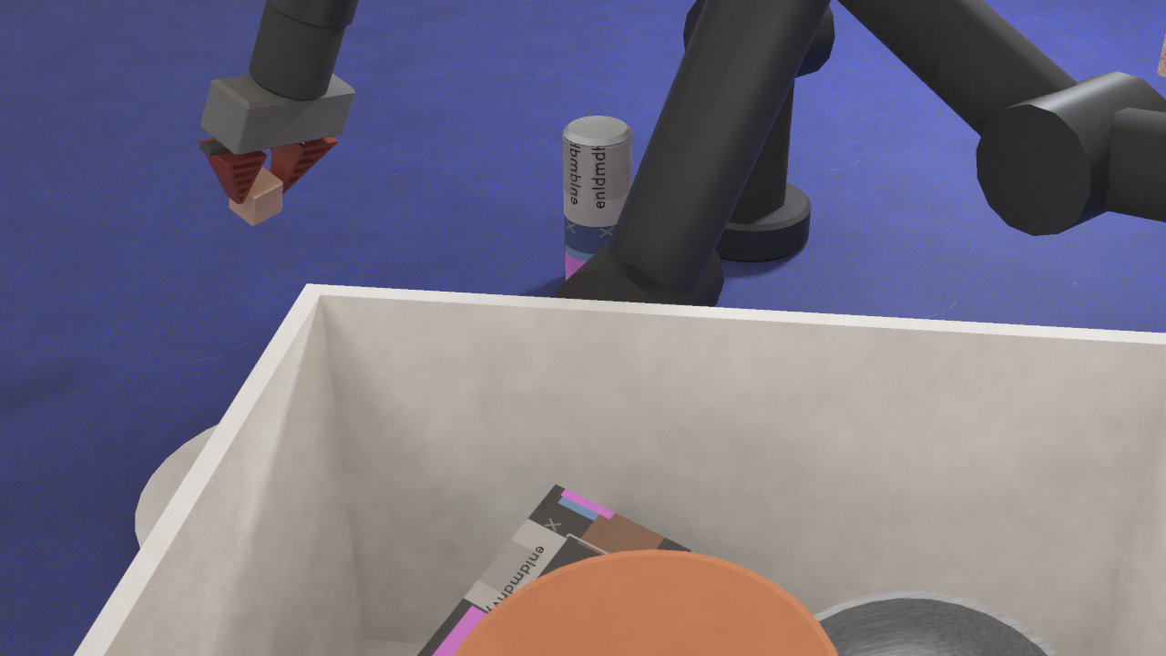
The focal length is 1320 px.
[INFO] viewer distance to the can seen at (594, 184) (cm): 99
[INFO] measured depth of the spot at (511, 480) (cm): 65
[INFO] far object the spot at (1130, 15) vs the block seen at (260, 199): spot at (1130, 15)
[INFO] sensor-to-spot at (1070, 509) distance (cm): 62
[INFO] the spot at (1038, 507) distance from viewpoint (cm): 62
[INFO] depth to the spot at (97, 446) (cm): 88
